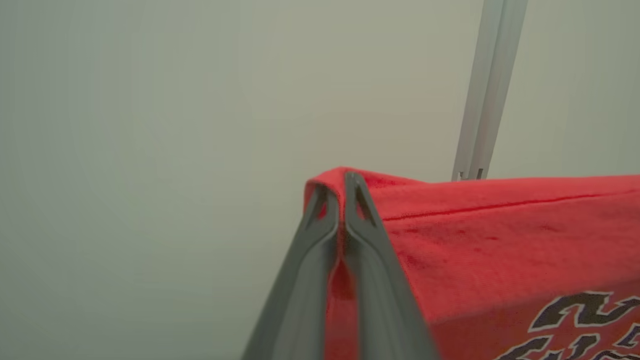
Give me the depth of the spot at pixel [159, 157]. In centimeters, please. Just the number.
43.0

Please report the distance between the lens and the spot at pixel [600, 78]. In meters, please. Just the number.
0.423

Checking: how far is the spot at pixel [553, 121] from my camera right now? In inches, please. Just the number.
17.6

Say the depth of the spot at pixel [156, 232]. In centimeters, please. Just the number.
47.6

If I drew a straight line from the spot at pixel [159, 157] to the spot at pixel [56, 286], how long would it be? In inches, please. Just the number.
12.1

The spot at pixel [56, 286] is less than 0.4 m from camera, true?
No

